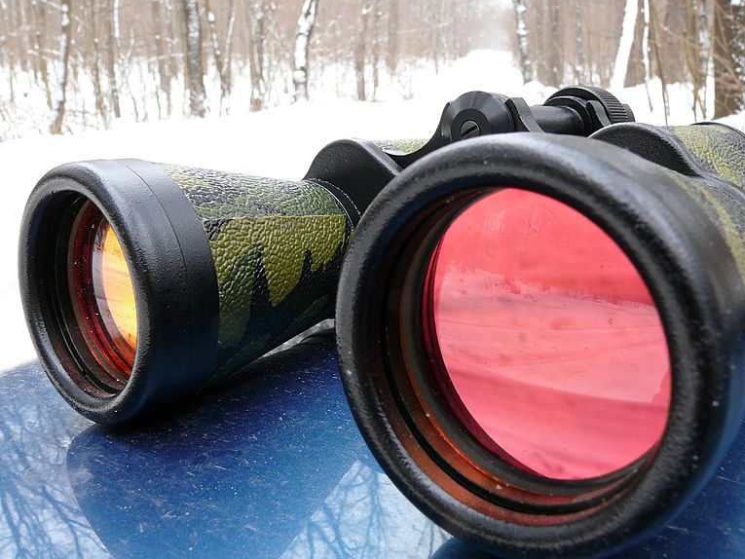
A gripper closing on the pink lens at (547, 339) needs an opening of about 48 mm.
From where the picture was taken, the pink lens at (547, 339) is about 158 mm away.
